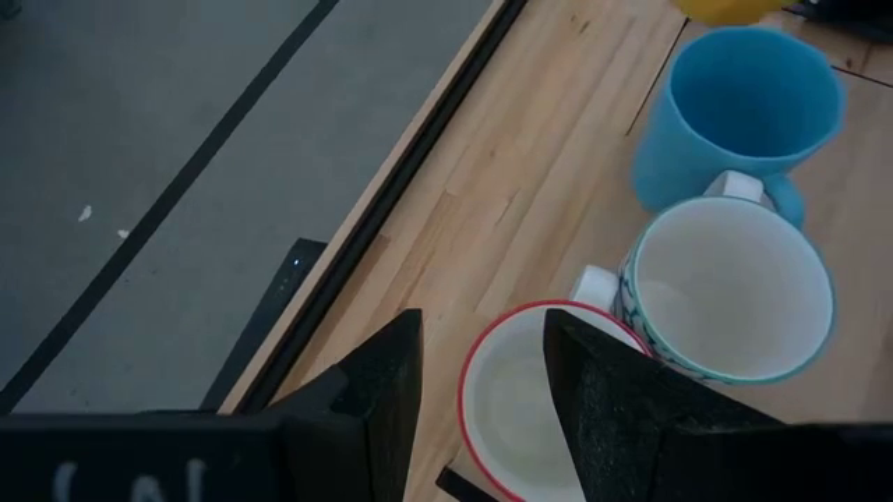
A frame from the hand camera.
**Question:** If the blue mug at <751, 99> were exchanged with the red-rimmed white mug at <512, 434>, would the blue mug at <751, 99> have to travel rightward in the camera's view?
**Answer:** no

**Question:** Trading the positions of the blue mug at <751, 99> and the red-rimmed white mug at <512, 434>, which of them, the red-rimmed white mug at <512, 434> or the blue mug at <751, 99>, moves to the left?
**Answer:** the blue mug

